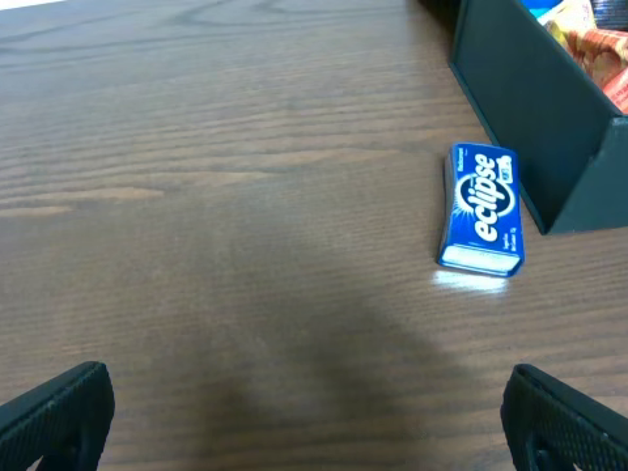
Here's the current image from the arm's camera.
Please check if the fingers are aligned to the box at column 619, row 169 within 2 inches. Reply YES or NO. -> NO.
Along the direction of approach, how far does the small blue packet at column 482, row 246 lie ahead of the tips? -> 4.6 inches.
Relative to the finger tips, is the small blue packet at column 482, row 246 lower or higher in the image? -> Higher.
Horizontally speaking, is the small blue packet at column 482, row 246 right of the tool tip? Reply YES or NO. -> YES.
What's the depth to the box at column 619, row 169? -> 7.7 inches.
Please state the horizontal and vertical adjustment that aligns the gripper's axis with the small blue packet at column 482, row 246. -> Right: 3.5 inches / down: 1.0 inches.
